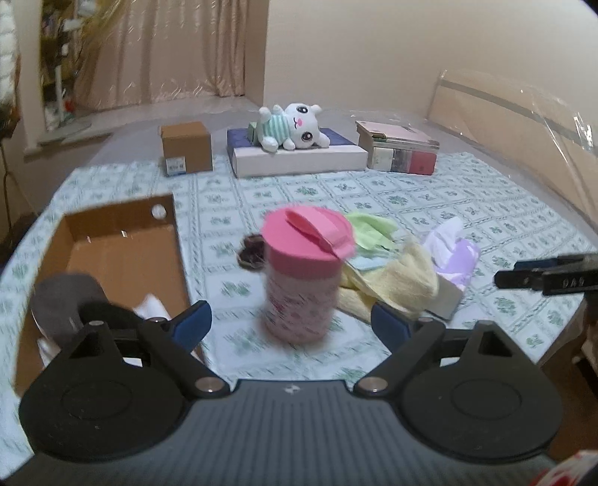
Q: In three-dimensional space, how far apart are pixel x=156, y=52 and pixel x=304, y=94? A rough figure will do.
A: Approx. 122 cm.
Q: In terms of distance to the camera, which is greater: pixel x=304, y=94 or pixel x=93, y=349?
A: Pixel x=304, y=94.
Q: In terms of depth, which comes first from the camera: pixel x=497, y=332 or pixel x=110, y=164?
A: Pixel x=497, y=332.
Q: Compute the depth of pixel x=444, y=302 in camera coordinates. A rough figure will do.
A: Approx. 32 cm.
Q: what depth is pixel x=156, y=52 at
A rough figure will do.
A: Approx. 156 cm.
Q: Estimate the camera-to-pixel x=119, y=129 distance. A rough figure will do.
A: Approx. 104 cm.
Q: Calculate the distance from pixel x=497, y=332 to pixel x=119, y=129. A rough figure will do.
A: Approx. 140 cm.
